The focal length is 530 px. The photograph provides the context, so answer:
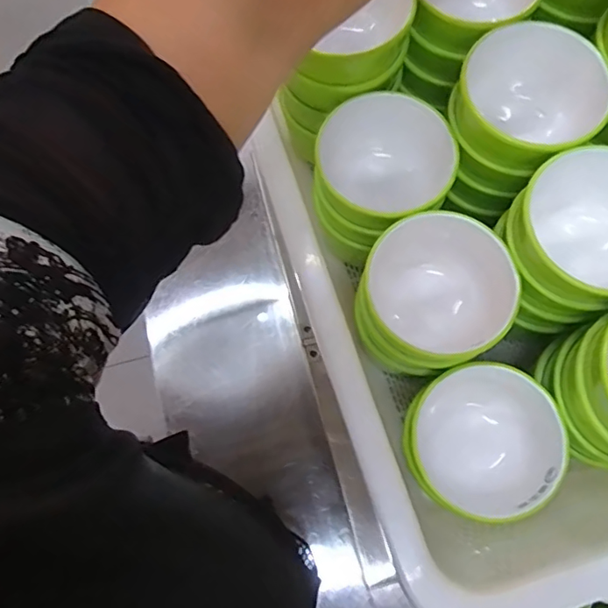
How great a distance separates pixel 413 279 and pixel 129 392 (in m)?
0.357

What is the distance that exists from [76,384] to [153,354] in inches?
17.26

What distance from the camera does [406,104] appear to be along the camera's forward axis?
0.423 metres

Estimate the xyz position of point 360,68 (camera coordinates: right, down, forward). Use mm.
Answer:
(43, -180, 407)

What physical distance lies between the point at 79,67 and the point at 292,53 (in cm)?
11.1

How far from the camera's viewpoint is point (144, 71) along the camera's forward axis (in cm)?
20.5

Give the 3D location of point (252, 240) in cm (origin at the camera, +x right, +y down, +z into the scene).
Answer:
(-6.0, -7.5, 62.7)

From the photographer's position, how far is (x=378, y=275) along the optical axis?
0.436 metres

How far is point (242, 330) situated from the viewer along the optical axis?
633 mm

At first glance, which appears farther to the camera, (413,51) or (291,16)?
(413,51)

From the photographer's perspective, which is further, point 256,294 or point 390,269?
point 256,294

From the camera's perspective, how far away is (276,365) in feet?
2.032

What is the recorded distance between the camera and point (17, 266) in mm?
167

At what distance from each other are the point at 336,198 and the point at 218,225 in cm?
17.3

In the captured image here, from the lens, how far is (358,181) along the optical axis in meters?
0.462

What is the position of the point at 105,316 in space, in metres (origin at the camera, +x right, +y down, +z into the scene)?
(-0.076, 0.005, 0.202)

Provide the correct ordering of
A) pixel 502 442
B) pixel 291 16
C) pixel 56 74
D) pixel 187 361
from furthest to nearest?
pixel 187 361 > pixel 502 442 > pixel 291 16 > pixel 56 74

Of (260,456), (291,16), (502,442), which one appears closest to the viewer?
(291,16)

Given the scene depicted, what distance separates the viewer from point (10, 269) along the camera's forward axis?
165 millimetres

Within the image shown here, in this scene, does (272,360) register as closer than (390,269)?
No

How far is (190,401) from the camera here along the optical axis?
61.7cm

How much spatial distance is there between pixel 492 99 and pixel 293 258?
22.4 centimetres

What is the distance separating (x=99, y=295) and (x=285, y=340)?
430 millimetres
